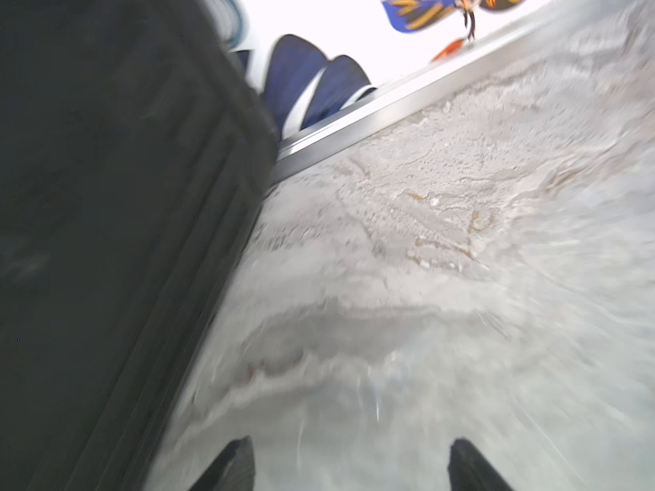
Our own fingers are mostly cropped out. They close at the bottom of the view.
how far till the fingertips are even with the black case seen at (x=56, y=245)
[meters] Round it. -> Around 0.06m to go.
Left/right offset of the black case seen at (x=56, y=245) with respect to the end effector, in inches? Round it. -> 4in left, approximately.
